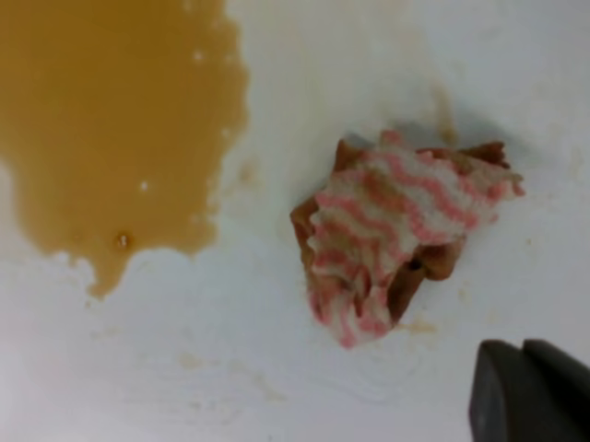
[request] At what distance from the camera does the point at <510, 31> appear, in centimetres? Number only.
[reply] 28.8
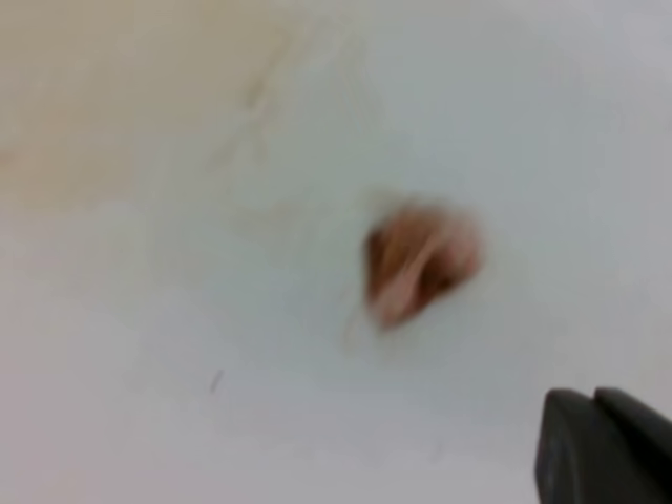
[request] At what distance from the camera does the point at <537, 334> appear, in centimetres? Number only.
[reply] 27.9
